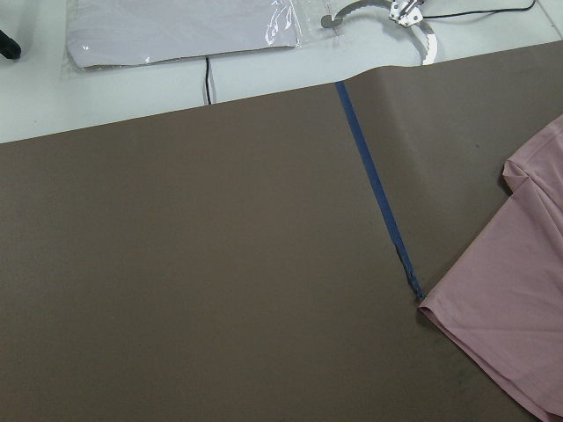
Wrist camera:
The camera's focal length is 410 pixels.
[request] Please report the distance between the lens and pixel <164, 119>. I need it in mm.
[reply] 444 mm
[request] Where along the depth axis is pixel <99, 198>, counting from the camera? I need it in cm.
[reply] 40.7 cm
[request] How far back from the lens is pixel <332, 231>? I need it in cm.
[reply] 39.7 cm
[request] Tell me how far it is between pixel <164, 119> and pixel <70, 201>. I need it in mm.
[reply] 128 mm
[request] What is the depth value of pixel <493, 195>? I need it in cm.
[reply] 41.5 cm
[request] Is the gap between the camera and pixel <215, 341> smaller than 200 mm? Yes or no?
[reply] no
